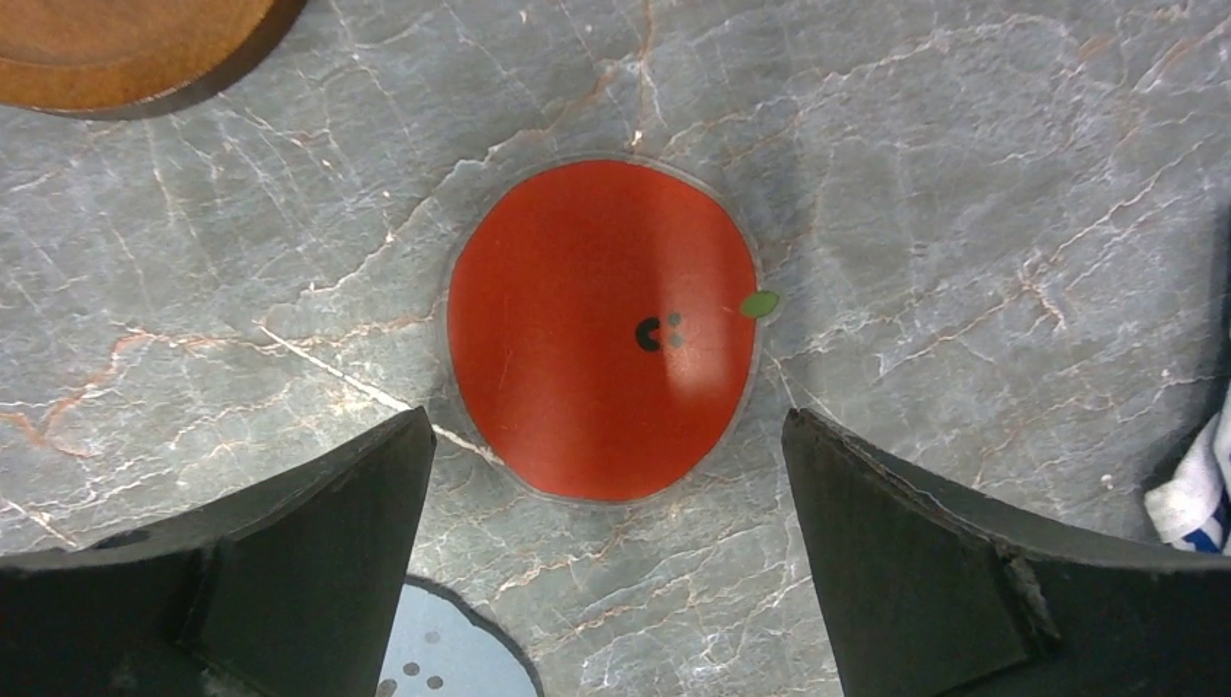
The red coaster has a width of 8.1 cm.
